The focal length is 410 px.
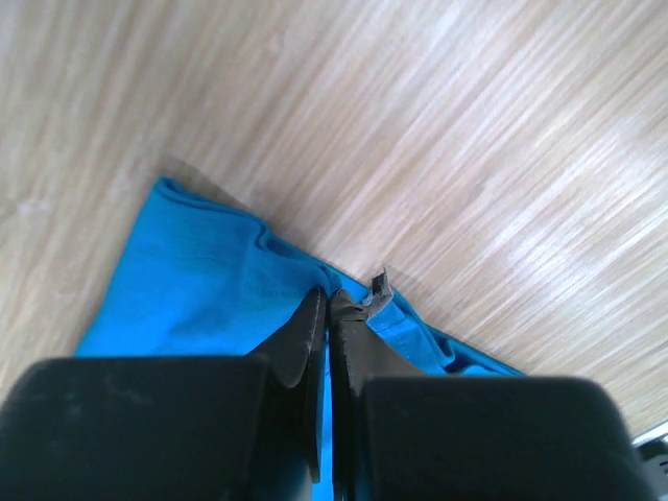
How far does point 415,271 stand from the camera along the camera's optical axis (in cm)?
17.7

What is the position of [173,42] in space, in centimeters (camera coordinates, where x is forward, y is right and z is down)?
(11.8, -4.7, -6.0)

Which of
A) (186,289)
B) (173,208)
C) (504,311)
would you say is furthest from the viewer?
(504,311)

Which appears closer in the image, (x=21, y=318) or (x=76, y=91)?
(x=76, y=91)

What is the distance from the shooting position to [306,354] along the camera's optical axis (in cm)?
8.7

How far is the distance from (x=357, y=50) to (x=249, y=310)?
0.358 feet

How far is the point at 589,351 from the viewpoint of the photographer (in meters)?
0.222

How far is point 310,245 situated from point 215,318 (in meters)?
0.054

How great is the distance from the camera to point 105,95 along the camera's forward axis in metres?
0.124

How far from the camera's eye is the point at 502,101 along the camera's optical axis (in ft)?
0.447

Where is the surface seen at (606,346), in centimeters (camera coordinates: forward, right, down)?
(22.1, 14.8, 5.2)

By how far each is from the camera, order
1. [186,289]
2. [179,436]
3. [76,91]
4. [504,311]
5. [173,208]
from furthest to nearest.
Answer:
[504,311]
[186,289]
[173,208]
[76,91]
[179,436]

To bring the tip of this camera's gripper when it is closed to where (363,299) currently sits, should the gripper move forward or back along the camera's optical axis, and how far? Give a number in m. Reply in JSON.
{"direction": "forward", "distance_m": 0.032}

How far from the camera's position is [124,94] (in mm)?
125

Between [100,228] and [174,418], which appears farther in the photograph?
[100,228]

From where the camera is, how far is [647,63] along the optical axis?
0.133 meters

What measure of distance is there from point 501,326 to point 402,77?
0.134m

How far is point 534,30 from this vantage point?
0.124 metres

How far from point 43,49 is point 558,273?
0.690ft

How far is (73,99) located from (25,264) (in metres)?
0.073

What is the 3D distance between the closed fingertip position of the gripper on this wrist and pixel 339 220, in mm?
31

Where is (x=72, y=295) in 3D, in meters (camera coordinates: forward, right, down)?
(0.168, -0.109, 0.019)

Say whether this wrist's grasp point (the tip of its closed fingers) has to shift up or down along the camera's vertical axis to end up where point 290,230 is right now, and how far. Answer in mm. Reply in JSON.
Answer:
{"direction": "up", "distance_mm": 26}

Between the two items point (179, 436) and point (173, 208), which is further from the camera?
point (173, 208)

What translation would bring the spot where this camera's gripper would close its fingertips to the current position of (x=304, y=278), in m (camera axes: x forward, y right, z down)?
(0.013, -0.010, -0.007)

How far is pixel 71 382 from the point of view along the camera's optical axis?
0.033 meters

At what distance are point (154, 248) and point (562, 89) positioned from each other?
0.157m
